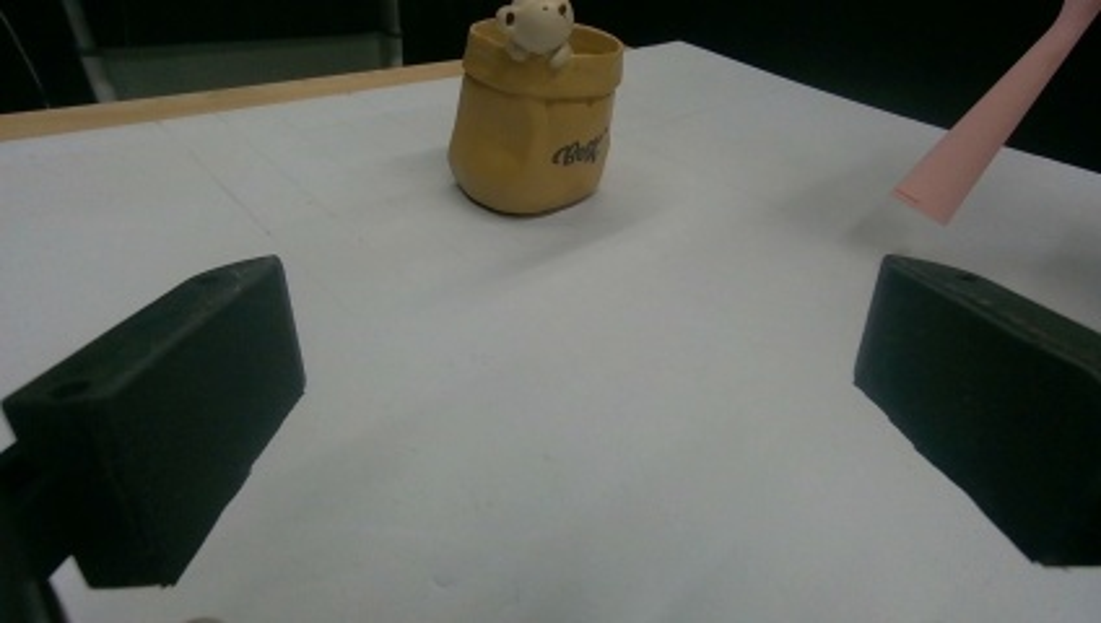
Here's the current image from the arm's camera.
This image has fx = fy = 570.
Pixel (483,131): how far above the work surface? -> It's 0.039 metres up.
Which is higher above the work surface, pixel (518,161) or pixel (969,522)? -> It's pixel (518,161).
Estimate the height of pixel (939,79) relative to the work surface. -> It's 0.024 metres up.
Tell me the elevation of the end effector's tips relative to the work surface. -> The drop is 0.078 metres.
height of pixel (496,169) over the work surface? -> It's 0.024 metres up.
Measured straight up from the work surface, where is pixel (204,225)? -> Its height is 0.000 metres.
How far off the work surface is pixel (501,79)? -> It's 0.065 metres up.
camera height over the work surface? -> It's 0.140 metres up.
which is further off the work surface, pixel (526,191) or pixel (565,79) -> It's pixel (565,79).
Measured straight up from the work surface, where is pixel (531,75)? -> It's 0.069 metres up.
